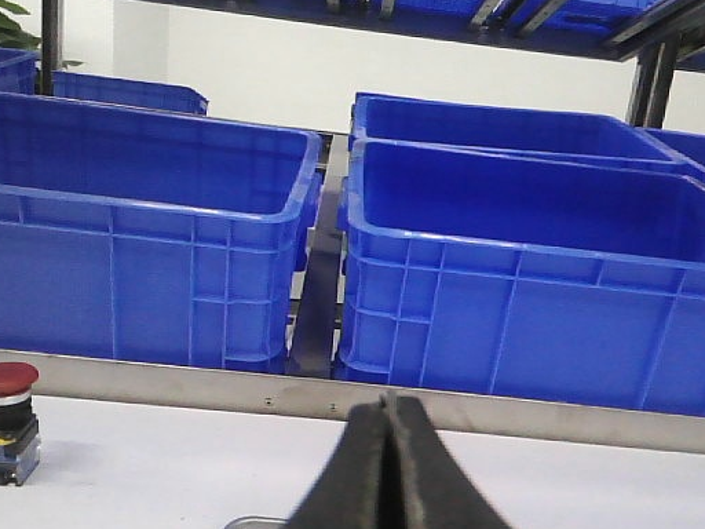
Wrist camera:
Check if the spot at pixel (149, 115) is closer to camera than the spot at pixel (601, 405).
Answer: no
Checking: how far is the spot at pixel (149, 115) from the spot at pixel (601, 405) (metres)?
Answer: 0.593
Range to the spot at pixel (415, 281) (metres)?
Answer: 0.558
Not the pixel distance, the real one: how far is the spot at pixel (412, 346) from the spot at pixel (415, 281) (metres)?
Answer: 0.063
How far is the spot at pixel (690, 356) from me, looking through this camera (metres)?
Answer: 0.581
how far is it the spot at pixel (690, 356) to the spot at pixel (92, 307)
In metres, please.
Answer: 0.512
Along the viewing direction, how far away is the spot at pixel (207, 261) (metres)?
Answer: 0.558
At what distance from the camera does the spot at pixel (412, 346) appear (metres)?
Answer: 0.585
